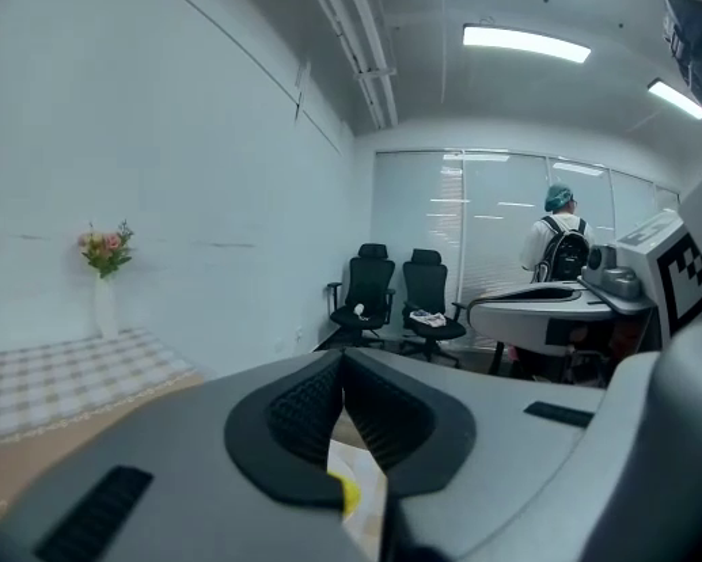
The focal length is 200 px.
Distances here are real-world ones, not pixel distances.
[request] Determine the distance from the spot at x=289, y=258 to the spot at x=493, y=152.
[reply] The distance separating the spot at x=289, y=258 and the spot at x=493, y=152 is roughly 239 centimeters.
[request] Is the spot at x=289, y=258 nearer than 77 centimeters to the camera or not?
[reply] No
[request] Which lies at the greater depth: the spot at x=188, y=216 or the spot at x=479, y=342?
[reply] Between the spot at x=188, y=216 and the spot at x=479, y=342, the greater distance from the camera belongs to the spot at x=479, y=342.
[request] depth of the spot at x=515, y=145
[reply] The range from the camera to the spot at x=515, y=145 is 168 centimeters.
[request] Could you estimate how far the spot at x=493, y=152 is from the camera?
[reply] In camera coordinates, the spot at x=493, y=152 has a depth of 178 centimeters.
[request] does the spot at x=526, y=215 sit further than 400 centimeters away from the lens
[reply] No
